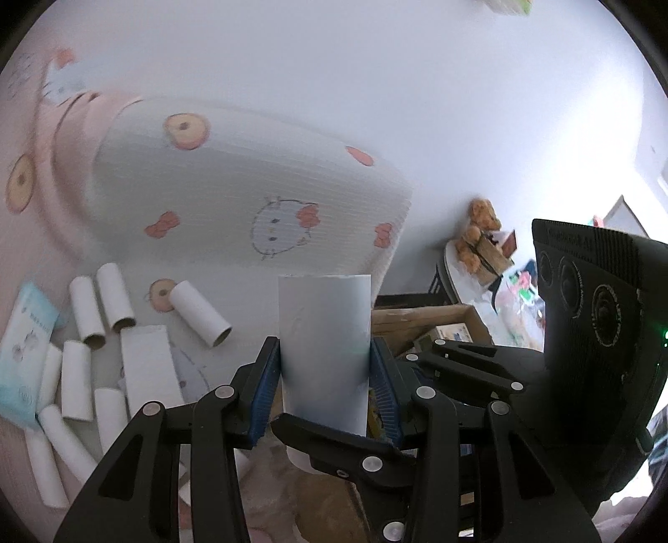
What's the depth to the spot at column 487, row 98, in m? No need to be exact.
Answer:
approx. 0.46 m
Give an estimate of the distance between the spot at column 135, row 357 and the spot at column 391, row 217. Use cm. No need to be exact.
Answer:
approx. 51 cm
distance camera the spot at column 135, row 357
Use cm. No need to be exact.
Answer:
approx. 26 cm
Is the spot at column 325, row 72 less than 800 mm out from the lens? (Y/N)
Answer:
Y
